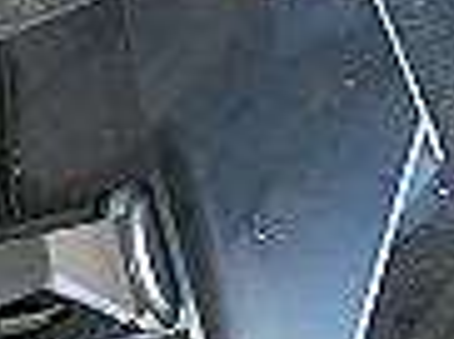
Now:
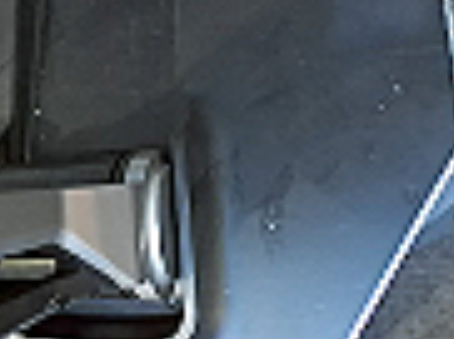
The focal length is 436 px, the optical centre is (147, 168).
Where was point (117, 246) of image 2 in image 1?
[109, 282]
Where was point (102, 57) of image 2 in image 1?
[71, 105]
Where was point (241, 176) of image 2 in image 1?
[222, 193]
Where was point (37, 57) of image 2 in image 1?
[10, 117]
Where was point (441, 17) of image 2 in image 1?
[374, 10]
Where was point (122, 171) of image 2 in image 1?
[103, 210]
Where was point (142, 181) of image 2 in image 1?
[123, 215]
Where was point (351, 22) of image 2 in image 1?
[294, 31]
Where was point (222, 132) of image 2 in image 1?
[195, 154]
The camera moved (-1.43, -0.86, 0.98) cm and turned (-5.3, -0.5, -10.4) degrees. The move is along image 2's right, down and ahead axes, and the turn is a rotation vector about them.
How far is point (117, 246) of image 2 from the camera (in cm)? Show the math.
Match in image 1: (109, 282)
Lens distortion: small
Without the rotation = (109, 282) rotated by (5.3, 0.5, 10.4) degrees = (98, 232)
Disparity in x = 98 − 117 = -19 px
Pixels from centre = 98 − 147 = -49 px
Depth = (focal length × move right − pixels from centre × move ahead) ÷ disparity = (436 × (-1.43) − (-49) × 0.98) ÷ (-19) = (-623.48 − (-48.02)) ÷ (-19) = -575.46 ÷ (-19) = 30.3 cm
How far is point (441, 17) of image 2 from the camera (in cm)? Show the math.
Match in image 1: (374, 10)
Lens distortion: small
Without the rotation = (374, 10) rotated by (5.3, 0.5, 10.4) degrees = (416, 9)
Disparity in x = 416 − 441 = -25 px
Pixels from centre = 416 − 147 = 269 px
Depth = (focal length × move right − pixels from centre × move ahead) ÷ disparity = (436 × (-1.43) − 269 × 0.98) ÷ (-25) = (-623.48 − 263.62) ÷ (-25) = -887.1 ÷ (-25) = 35.5 cm
